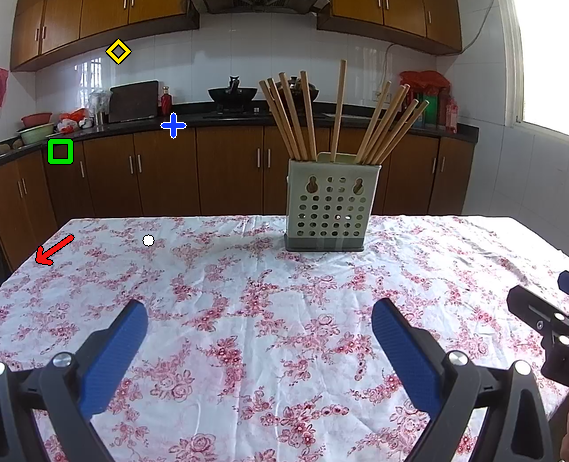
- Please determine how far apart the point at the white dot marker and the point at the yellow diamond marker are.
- 2.1m
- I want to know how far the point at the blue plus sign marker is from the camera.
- 1.3m
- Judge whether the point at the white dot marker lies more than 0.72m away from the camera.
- no
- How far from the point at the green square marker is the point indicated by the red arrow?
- 1.5m
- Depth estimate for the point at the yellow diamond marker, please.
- 1.5m
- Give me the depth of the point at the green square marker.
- 1.3m
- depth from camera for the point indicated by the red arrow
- 0.3m
